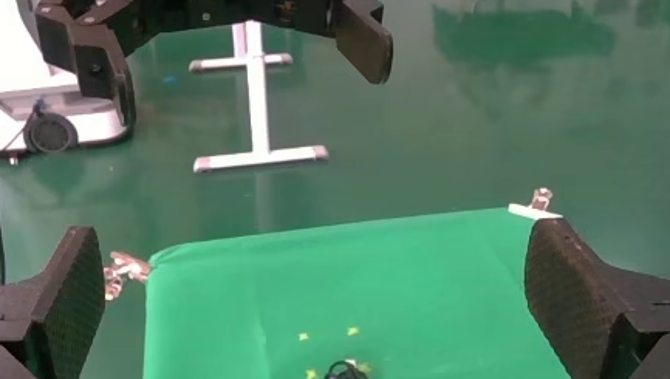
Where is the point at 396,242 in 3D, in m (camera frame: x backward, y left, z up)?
(-0.949, -0.083, -0.074)

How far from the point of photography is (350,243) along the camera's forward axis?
0.94m

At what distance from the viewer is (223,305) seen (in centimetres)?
81.9

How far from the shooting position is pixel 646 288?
4.86 inches

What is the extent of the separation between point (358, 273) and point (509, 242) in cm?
22.5

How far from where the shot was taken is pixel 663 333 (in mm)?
110

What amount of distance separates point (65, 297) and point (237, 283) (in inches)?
29.46

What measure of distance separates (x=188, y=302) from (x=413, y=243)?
0.32 metres

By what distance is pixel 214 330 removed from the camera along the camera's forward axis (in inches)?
30.85

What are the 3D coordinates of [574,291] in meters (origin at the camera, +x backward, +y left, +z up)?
(-0.132, -0.045, -0.019)

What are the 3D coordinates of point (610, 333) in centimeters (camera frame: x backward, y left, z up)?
(-11.7, -4.6, -2.4)

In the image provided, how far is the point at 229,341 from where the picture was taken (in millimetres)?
769

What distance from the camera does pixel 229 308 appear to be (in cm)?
81.6

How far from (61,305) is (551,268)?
0.317 ft

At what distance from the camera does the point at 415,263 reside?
2.982 feet

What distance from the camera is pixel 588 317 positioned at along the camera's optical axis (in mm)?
126
